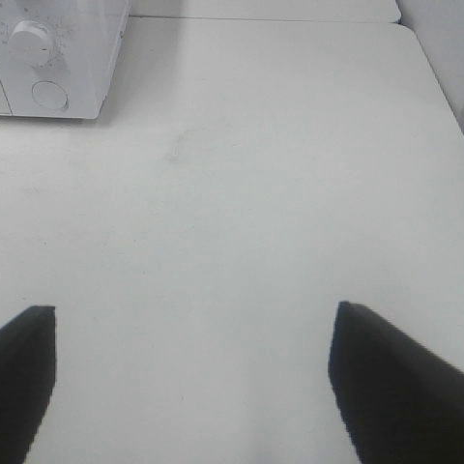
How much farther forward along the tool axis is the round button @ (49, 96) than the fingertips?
0.400 m from the fingertips.
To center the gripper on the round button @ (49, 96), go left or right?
The answer is left.
